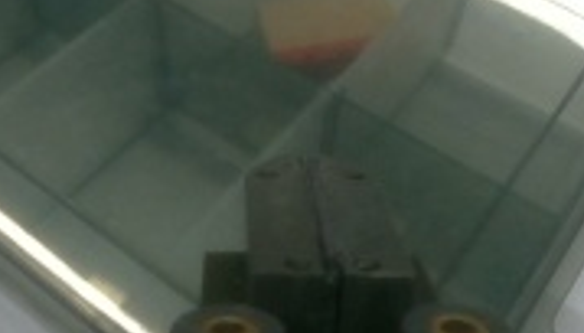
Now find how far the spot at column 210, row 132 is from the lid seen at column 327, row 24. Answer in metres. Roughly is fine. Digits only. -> 0.04
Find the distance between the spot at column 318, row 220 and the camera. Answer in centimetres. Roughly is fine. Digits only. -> 9
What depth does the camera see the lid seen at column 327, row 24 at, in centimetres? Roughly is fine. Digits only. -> 19
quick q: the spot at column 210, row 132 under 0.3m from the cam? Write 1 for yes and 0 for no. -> 1
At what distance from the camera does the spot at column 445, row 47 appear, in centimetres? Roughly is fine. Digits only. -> 16
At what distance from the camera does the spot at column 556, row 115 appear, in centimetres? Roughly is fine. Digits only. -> 14
